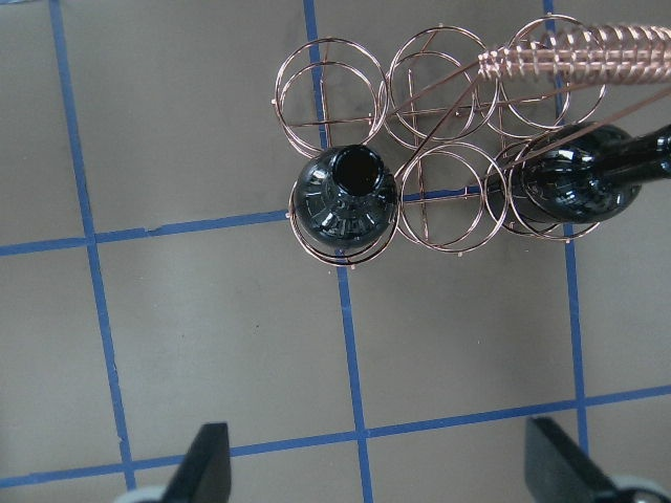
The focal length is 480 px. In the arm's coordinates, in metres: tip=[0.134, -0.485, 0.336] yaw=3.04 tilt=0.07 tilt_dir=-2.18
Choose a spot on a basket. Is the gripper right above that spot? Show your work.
Basket: at (566, 48)
Going straight down, the gripper lands at: (340, 297)
Error right in the image ≈ 0.074 m
Error up in the image ≈ 0.130 m
Image right, in the arm's axes = (cos(yaw), sin(yaw)) = (cos(3.04), sin(3.04)) = (-0.995, 0.101)
Image up, in the arm's axes = (-sin(yaw), cos(yaw)) = (-0.101, -0.995)
Move = error right × image right + error up × image up = 0.074 × (-0.995, 0.101) + 0.130 × (-0.101, -0.995) = (-0.087, -0.122) m
New position = tip + move = (0.134, -0.485) + (-0.087, -0.122) = (0.047, -0.607) m
Distance to move = √((-0.087)² + (-0.122)²) = 0.150 m
Lined up (within 0.02 m)? 0.150 ≥ 0.02, so no
